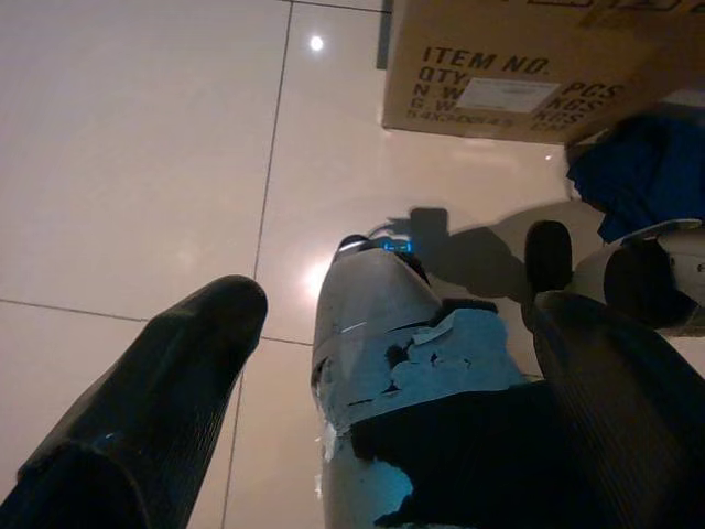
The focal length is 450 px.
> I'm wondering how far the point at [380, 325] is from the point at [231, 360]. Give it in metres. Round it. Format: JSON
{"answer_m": 0.11}
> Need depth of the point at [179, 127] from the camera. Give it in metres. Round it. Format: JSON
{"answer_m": 0.71}
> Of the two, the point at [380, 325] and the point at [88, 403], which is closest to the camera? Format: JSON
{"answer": "point at [88, 403]"}
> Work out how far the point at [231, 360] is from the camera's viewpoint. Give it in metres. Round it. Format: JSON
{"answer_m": 0.09}
